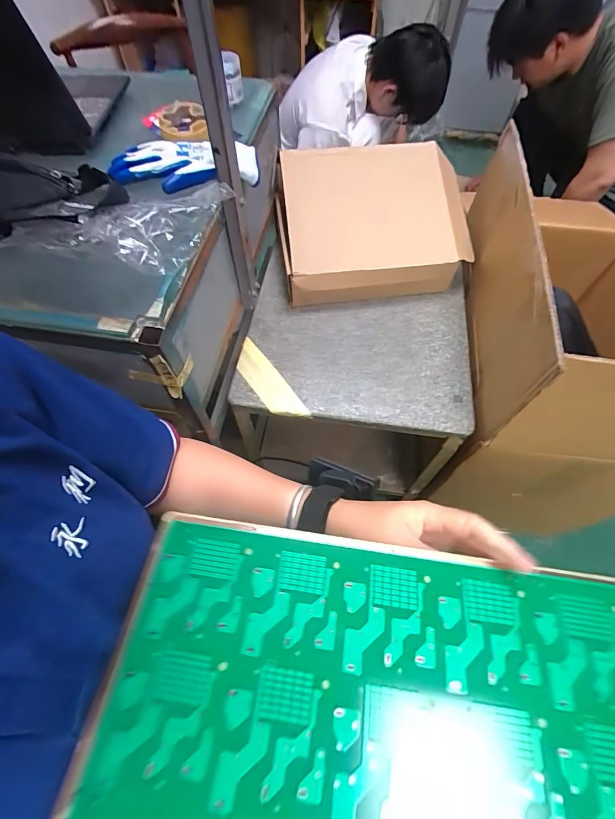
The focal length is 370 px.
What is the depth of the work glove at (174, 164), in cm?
53.2
